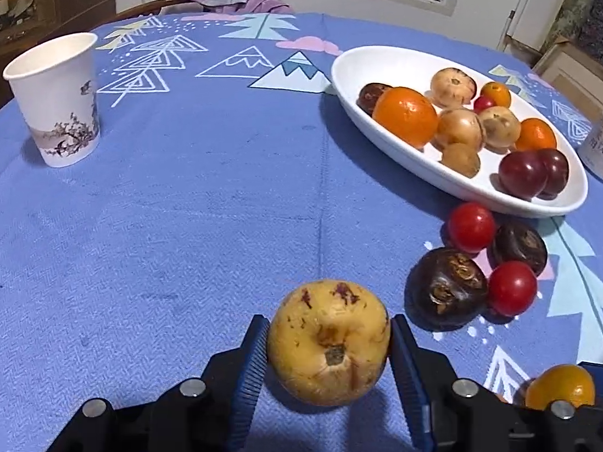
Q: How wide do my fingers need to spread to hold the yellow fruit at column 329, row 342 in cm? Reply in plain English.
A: Probably around 4.1 centimeters.
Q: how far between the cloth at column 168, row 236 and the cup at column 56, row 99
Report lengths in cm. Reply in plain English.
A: It comes to 12.6 centimeters.
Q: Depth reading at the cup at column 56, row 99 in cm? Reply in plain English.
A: Looks like 15.0 centimeters.
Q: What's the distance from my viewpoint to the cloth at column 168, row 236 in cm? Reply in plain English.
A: Somewhere near 17.0 centimeters.
